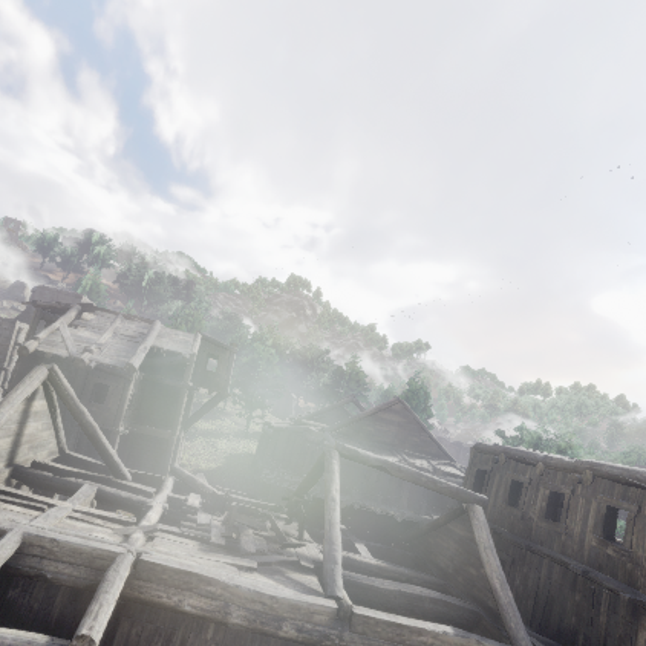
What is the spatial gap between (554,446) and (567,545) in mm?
20710

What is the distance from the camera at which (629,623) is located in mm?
12157

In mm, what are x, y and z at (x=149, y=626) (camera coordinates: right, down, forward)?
(-3554, 6225, 9327)

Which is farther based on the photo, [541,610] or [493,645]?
[541,610]

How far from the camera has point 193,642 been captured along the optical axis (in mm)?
9442

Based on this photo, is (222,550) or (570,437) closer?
(222,550)

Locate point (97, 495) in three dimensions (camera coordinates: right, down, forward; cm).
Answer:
(-679, 521, 1385)

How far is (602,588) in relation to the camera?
13.2 metres

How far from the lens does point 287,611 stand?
32.5ft

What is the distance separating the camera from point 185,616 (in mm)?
9530

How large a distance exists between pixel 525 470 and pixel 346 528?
688 centimetres

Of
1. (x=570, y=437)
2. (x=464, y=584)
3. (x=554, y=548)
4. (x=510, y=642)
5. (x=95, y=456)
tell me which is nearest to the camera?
(x=510, y=642)

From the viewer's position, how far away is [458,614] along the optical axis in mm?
12760

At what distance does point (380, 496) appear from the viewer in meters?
26.7

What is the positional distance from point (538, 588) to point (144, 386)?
21.2 meters

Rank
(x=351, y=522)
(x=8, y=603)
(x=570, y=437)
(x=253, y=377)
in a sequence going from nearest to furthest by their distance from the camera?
(x=8, y=603) → (x=351, y=522) → (x=570, y=437) → (x=253, y=377)

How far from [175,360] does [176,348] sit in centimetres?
70

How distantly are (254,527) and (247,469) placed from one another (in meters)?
22.6

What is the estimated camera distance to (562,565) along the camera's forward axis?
575 inches

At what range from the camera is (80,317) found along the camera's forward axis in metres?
27.3

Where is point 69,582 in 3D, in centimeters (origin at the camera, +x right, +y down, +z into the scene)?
(-508, 522, 908)

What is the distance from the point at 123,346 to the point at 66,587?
1648cm

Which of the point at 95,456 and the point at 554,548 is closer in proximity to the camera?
the point at 554,548
